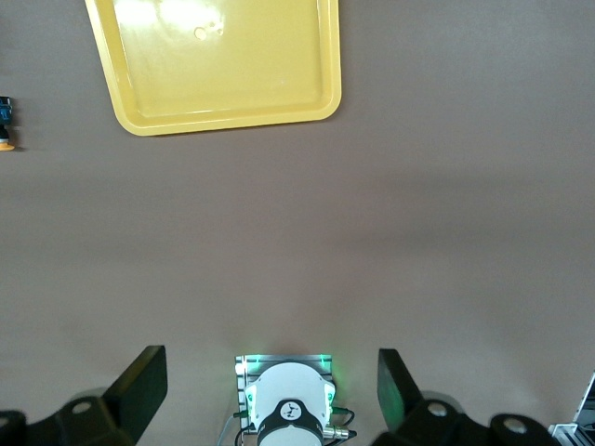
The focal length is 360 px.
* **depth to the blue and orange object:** 21.2 inches
